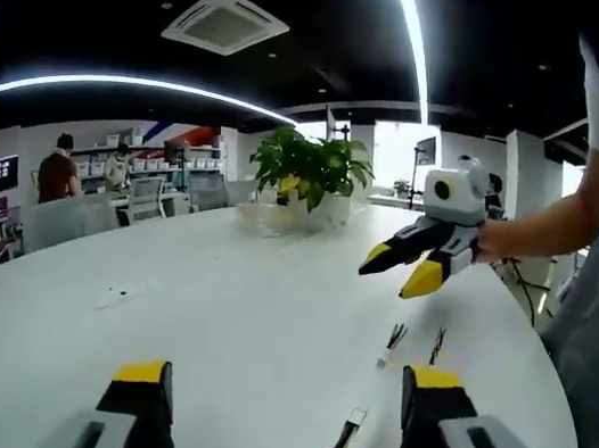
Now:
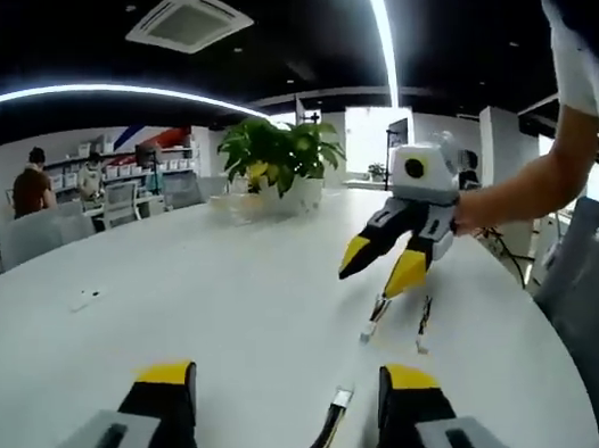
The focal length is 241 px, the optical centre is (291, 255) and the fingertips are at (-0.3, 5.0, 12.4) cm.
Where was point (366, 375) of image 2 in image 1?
[380, 396]
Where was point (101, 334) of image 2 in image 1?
[124, 334]
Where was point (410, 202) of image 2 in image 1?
[439, 222]
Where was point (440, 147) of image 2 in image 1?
[467, 173]
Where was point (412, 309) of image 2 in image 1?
[427, 331]
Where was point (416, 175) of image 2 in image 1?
[443, 197]
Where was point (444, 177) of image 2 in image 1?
[469, 201]
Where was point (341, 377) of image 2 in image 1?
[357, 397]
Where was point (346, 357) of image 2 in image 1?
[362, 379]
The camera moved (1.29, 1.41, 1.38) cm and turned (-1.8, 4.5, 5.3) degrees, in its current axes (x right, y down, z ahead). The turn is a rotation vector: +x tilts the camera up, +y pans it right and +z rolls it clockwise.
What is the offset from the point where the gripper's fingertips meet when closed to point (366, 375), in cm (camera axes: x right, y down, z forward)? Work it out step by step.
Match in image 1: (380, 396)
Lens distortion: too large to triangulate
Depth ≈ 15.1 cm
Right of the camera ≈ 5.4 cm
Down from the camera ≈ 8.6 cm
From the fingertips = (right, down, depth) − fingertips = (5.4, 8.6, 15.1) − (-0.3, 5.0, 12.4) = (5.7, 3.6, 2.7) cm
Between the fingers? no
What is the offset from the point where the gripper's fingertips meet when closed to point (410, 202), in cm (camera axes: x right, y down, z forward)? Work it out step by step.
Match in image 1: (439, 222)
Lens distortion: too large to triangulate
Depth ≈ 24.7 cm
Right of the camera ≈ 13.7 cm
Down from the camera ≈ -6.1 cm
From the fingertips = (right, down, depth) − fingertips = (13.7, -6.1, 24.7) − (-0.3, 5.0, 12.4) = (14.0, -11.1, 12.3) cm
Between the fingers? no
